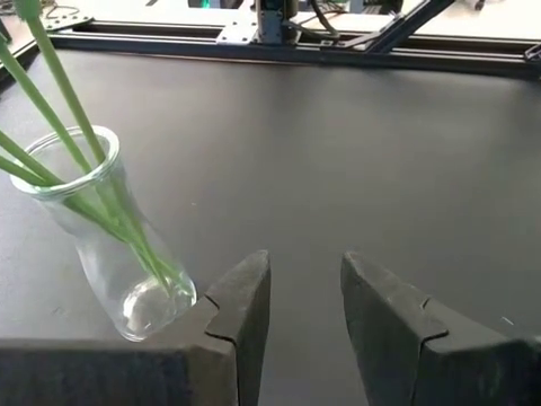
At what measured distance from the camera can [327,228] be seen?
0.306 metres

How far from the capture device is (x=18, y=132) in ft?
1.415

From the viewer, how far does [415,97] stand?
43.7cm

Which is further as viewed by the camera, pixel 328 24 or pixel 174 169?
pixel 328 24

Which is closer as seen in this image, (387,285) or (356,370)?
(387,285)

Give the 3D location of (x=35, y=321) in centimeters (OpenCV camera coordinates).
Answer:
(-16.8, 8.5, 26.1)

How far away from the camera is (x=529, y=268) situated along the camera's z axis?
268mm

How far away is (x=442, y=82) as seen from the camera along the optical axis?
0.456 m

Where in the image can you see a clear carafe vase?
(112, 244)

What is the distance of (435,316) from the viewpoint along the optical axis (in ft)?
0.216

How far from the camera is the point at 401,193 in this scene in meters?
0.329

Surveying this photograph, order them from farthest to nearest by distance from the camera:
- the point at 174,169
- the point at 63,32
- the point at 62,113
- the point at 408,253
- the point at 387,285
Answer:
1. the point at 63,32
2. the point at 62,113
3. the point at 174,169
4. the point at 408,253
5. the point at 387,285

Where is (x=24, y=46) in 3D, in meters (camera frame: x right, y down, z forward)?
(-0.382, -0.242, 0.570)

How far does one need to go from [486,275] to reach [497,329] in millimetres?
43

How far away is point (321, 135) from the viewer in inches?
15.52

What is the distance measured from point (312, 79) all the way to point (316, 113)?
0.258ft

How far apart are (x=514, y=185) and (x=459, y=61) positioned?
0.718 ft

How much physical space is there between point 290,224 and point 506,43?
42.9cm
